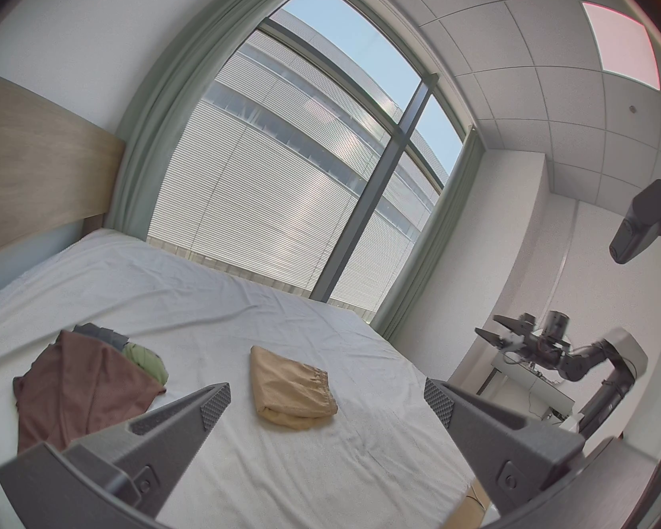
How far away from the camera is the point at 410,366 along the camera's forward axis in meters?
1.20

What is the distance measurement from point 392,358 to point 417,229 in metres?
1.43

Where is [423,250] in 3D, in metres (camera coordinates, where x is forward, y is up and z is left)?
(2.019, 0.148, -0.948)

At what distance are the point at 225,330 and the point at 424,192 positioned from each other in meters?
2.21

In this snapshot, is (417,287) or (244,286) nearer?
(244,286)

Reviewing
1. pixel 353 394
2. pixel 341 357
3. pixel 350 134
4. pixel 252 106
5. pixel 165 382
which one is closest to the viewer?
pixel 165 382

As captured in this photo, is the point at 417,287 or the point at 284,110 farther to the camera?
the point at 417,287

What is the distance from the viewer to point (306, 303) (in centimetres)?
144.6

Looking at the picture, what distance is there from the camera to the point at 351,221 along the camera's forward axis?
1.72m

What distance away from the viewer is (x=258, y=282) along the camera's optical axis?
4.826 ft

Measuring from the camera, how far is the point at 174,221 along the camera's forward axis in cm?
106.7

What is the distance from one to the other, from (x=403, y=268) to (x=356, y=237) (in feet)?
2.25

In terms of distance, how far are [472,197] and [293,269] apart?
2240 mm

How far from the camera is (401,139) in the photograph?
5.389 feet

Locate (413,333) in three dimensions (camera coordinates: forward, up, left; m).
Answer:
(2.086, -0.737, -0.908)

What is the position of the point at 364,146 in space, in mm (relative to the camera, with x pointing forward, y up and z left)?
(1600, 990, -288)

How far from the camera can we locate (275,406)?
40.8 cm

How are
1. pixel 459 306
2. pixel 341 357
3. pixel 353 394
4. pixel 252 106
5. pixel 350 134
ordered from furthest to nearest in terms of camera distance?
pixel 459 306 > pixel 350 134 > pixel 252 106 > pixel 341 357 > pixel 353 394

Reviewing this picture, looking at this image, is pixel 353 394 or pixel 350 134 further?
pixel 350 134

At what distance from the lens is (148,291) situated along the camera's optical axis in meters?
0.57

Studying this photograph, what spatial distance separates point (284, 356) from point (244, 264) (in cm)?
87.7

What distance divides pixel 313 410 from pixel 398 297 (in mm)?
1733

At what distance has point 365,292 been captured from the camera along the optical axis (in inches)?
77.22
